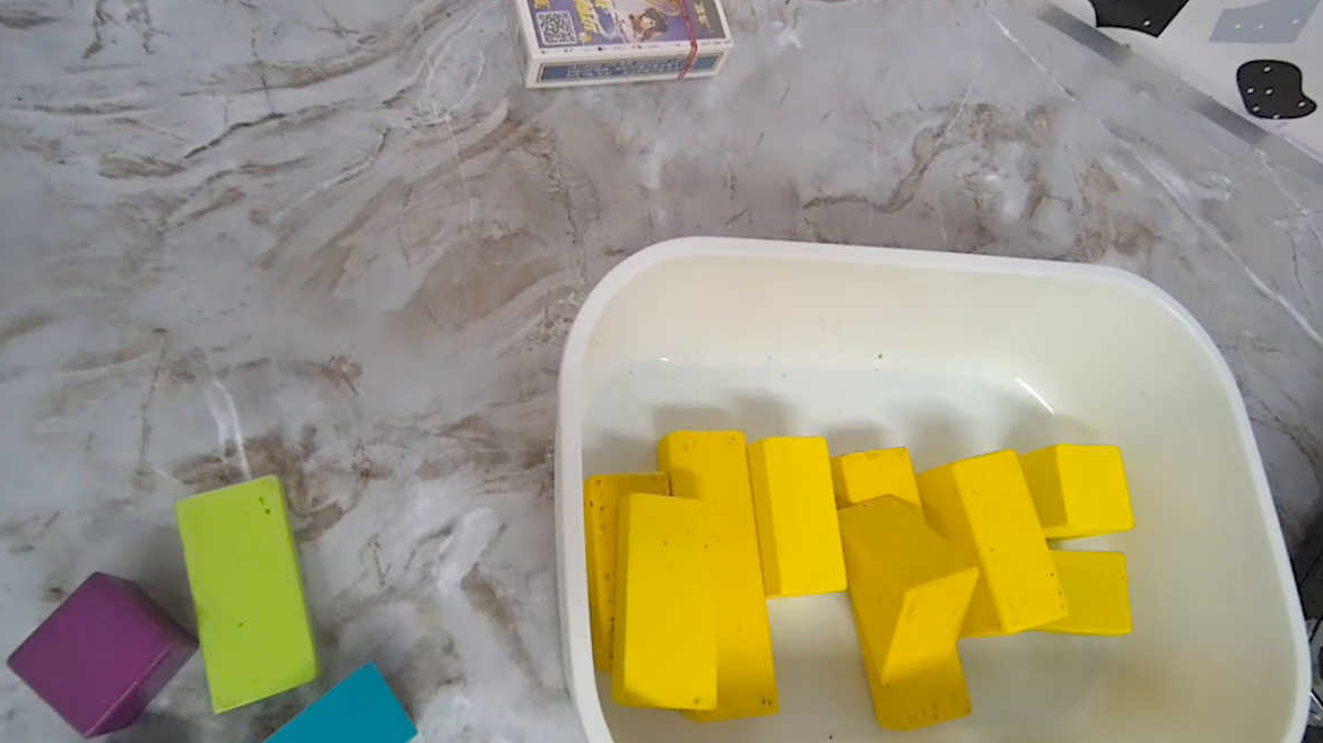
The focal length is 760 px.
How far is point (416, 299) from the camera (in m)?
0.270
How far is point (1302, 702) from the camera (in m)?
0.234
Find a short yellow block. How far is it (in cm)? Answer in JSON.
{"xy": [1077, 477], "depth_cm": 27.5}
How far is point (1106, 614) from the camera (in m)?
0.270
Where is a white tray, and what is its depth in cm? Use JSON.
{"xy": [941, 355], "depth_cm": 29.9}
